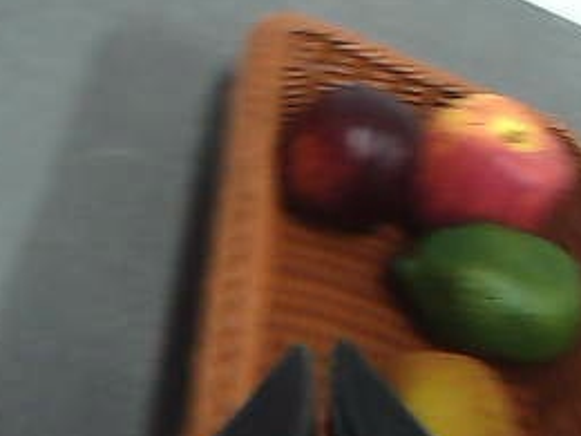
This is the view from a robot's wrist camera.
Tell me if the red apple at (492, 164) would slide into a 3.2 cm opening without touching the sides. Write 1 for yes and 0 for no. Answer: 0
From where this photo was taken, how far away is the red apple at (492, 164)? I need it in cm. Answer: 44.0 cm
